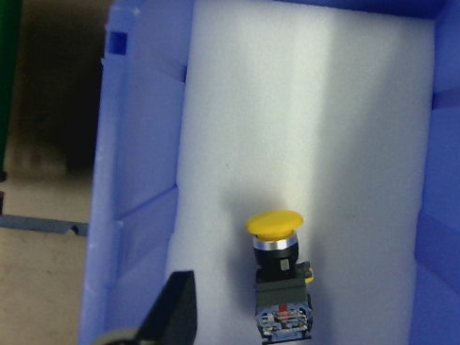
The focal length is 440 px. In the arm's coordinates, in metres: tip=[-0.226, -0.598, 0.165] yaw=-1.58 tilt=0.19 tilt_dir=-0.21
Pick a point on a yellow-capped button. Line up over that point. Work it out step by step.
Yellow-capped button: pixel (272, 225)
Where the gripper would land: (305, 219)
Gap right in the image: about -0.023 m
Gap up in the image: about 0.000 m
Image right, in the arm's axes = (cos(yaw), sin(yaw)) = (cos(-1.58), sin(-1.58)) = (-0.009, -1.000)
Image up, in the arm's axes = (-sin(yaw), cos(yaw)) = (1.000, -0.009)
Move = gap right * image right + gap up * image up = -0.023 * (-0.009, -1.000) + 0.000 * (1.000, -0.009) = (0.000, 0.023) m
New position = tip + move = (-0.226, -0.598) + (0.000, 0.023) = (-0.226, -0.575) m
Distance to move = sqrt(0.000^2 + 0.023^2) = 0.023 m
Lined up to begin with (within 0.02 m)? 0.023 >= 0.02, so no
